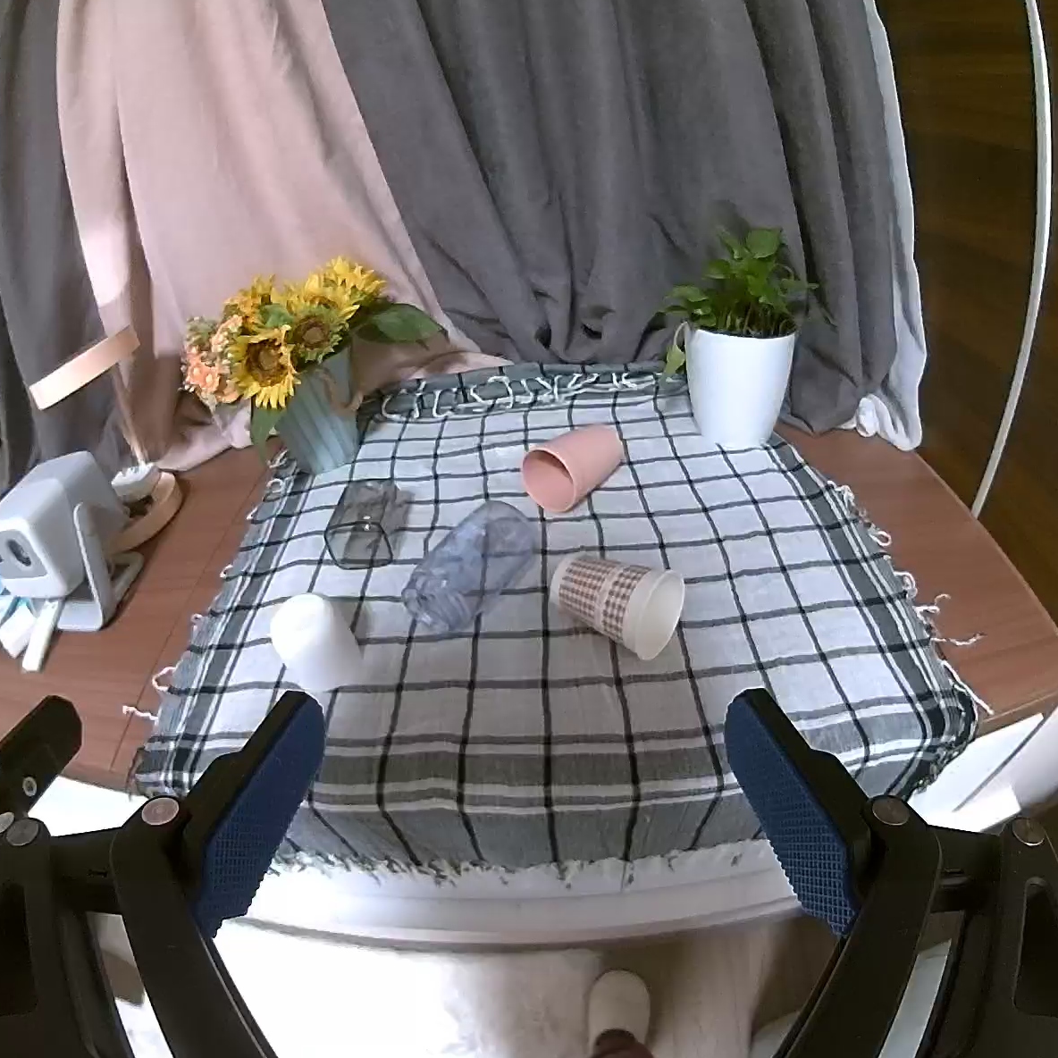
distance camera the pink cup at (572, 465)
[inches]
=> ~21.6 inches
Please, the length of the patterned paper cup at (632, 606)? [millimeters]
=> ~103 millimeters
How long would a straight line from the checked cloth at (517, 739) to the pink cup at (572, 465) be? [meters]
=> ~0.281 meters
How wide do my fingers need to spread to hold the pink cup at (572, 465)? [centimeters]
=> ~6.7 centimeters
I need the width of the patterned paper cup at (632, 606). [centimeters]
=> ~5.9 centimeters
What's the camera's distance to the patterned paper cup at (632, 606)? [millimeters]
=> ~395 millimeters
